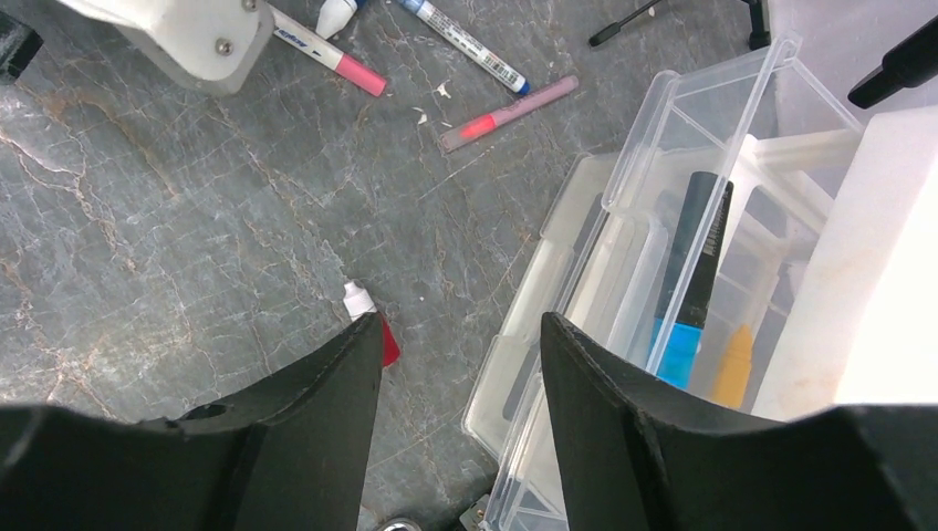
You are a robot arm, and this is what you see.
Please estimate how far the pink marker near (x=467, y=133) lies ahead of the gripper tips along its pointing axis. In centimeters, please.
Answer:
19.6 centimeters forward.
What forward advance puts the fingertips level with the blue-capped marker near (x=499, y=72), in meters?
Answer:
Approx. 0.233 meters.
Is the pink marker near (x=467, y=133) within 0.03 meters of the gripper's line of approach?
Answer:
Nope.
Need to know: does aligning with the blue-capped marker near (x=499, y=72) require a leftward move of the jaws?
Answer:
Nope.
